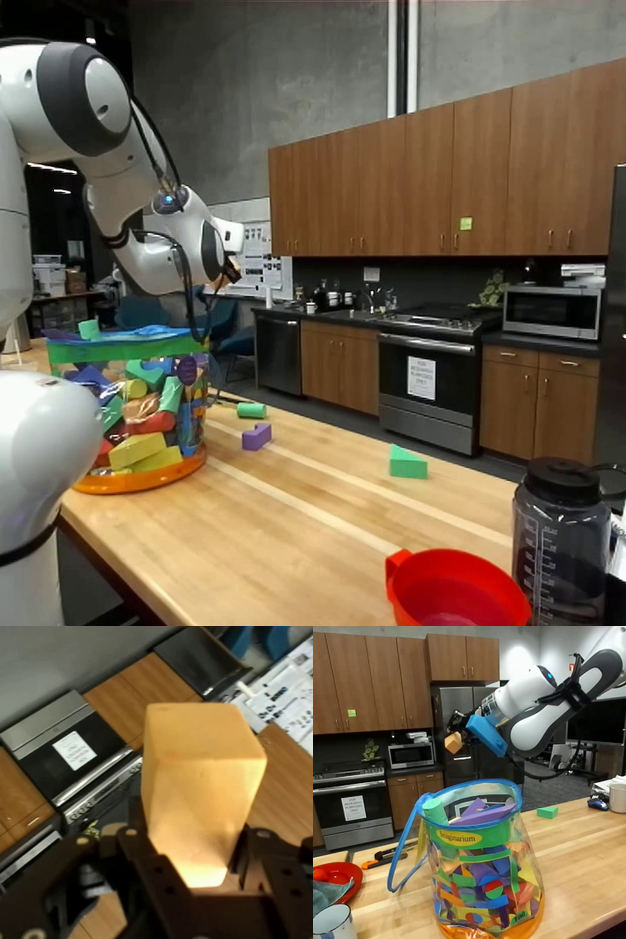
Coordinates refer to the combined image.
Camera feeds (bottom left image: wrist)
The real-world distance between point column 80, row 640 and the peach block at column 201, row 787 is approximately 2.40m.
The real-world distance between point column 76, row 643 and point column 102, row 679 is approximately 0.64m.
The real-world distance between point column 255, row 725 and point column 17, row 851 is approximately 2.94m.
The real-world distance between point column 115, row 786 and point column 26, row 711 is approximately 0.92m.
